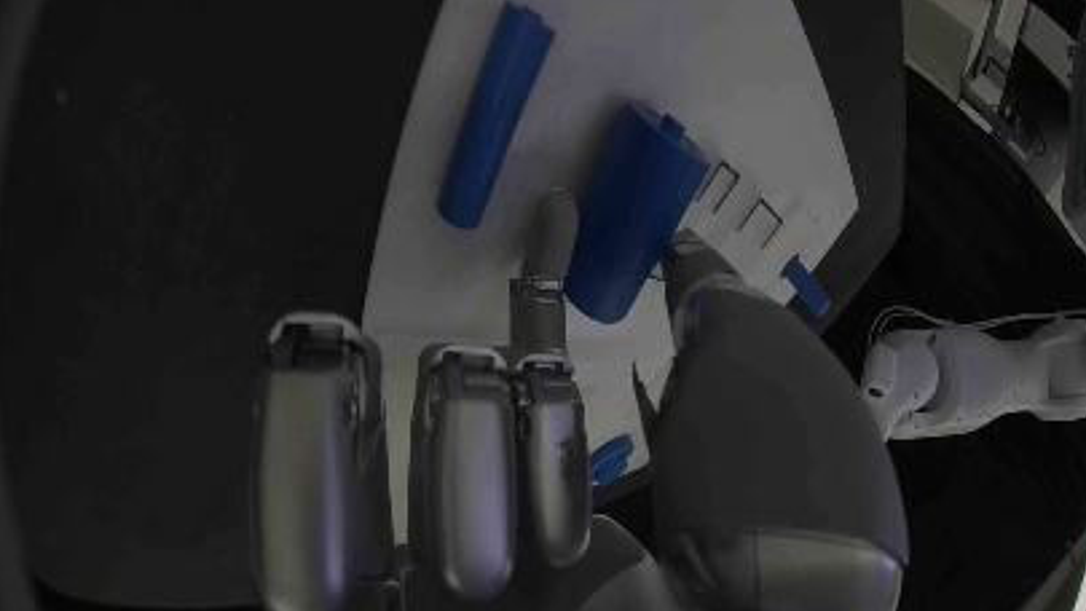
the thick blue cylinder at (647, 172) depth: 4 inches
